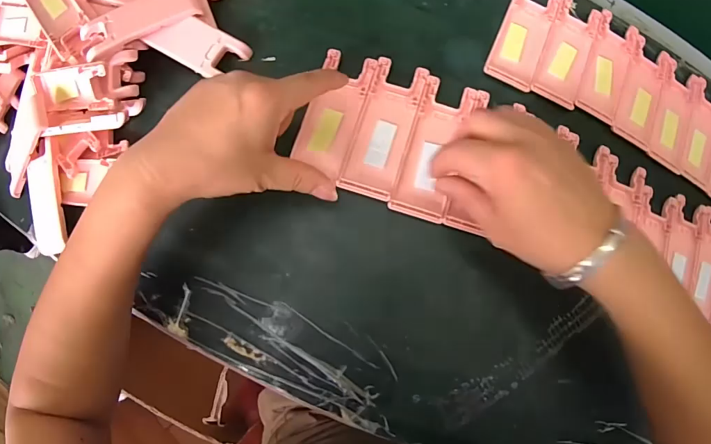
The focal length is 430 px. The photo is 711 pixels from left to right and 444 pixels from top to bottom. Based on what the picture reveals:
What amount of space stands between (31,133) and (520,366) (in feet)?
1.412

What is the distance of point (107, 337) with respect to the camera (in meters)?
0.221

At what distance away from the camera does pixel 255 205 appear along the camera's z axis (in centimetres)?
31.6

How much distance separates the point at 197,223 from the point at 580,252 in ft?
0.855

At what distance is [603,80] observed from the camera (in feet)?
0.994

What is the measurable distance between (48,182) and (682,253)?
1.781 feet

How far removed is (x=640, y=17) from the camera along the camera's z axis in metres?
0.313

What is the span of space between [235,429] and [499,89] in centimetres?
50.8

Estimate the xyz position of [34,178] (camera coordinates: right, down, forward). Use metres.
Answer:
(-0.278, -0.039, 0.291)

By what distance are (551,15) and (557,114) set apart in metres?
0.092

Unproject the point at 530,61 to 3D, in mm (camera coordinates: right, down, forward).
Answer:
(139, -131, 306)

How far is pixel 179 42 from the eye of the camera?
11.93 inches

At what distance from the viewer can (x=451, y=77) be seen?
1.016ft

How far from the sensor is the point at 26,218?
1.021ft

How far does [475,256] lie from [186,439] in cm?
114.7

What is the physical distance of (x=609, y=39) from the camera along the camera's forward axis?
0.302 meters

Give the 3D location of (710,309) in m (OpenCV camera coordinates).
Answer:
(0.318, 0.078, 0.279)

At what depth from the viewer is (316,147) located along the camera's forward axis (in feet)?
0.997
